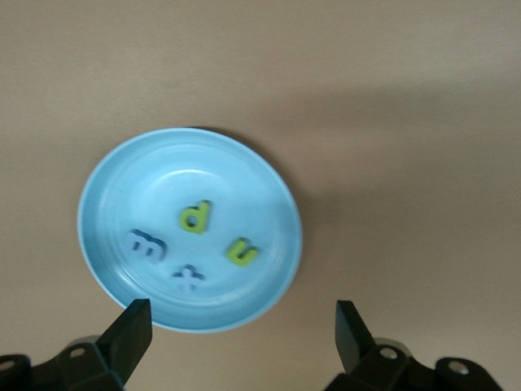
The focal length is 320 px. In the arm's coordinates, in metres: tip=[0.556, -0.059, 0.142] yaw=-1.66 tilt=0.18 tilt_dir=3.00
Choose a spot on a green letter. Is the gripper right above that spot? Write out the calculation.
Green letter: at (194, 217)
Going straight down, the gripper lands at: (253, 224)
Offset right in the image ≈ -0.055 m
Offset up in the image ≈ 0.009 m
Image right, in the arm's axes = (cos(yaw), sin(yaw)) = (cos(-1.66), sin(-1.66)) = (-0.089, -0.996)
Image up, in the arm's axes = (-sin(yaw), cos(yaw)) = (0.996, -0.089)
Move = offset right × image right + offset up × image up = -0.055 × (-0.089, -0.996) + 0.009 × (0.996, -0.089) = (0.014, 0.054) m
New position = tip + move = (0.556, -0.059) + (0.014, 0.054) = (0.570, -0.005) m
Length of the move = √(0.014² + 0.054²) = 0.056 m
Lined up (within 0.02 m)? 0.056 ≥ 0.02, so no
